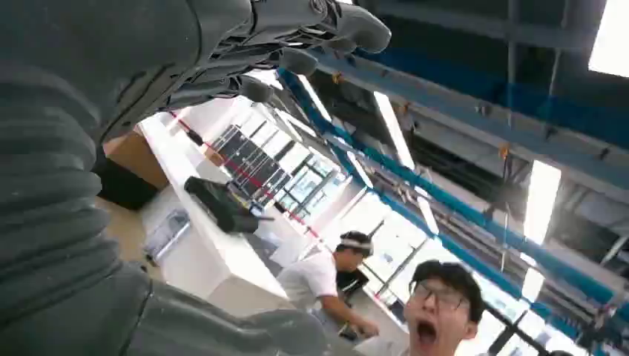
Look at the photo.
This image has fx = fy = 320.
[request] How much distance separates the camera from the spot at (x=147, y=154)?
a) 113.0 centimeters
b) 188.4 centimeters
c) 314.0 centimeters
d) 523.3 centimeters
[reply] a
